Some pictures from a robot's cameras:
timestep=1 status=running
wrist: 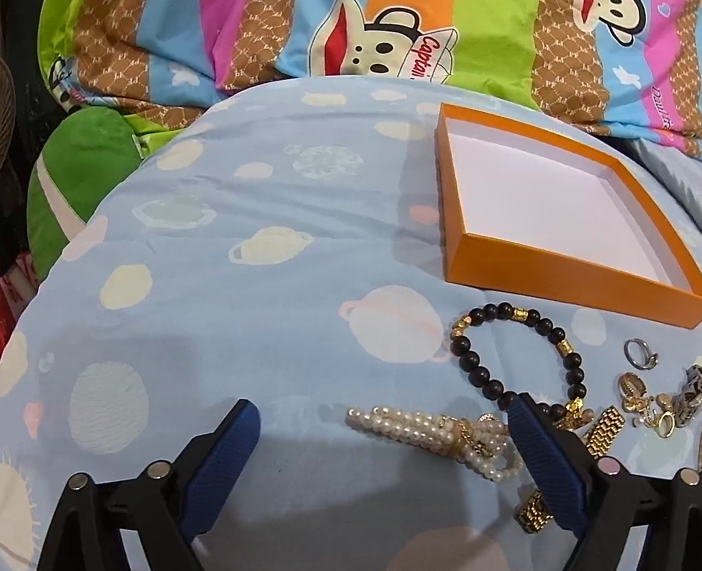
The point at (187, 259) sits 166 millimeters from the camera.
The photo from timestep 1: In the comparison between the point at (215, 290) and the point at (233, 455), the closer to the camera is the point at (233, 455).
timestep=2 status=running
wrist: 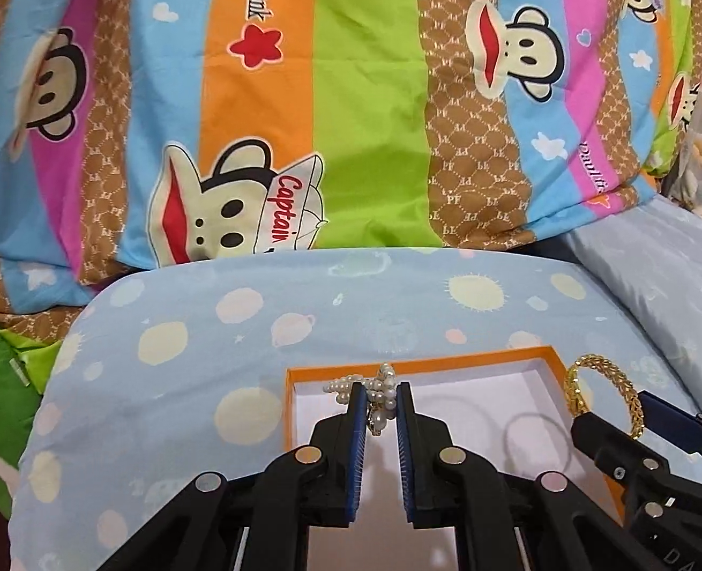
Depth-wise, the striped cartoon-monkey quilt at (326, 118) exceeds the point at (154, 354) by 105 millimeters.
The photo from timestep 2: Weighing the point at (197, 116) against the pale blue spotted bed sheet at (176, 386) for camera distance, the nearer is the pale blue spotted bed sheet at (176, 386).
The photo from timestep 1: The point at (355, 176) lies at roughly 220 millimeters from the camera.
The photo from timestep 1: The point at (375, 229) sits 184 millimeters from the camera.
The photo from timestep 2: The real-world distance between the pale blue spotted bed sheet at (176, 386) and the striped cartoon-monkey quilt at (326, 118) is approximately 319 millimeters.
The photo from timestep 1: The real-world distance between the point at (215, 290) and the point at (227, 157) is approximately 140 millimeters.
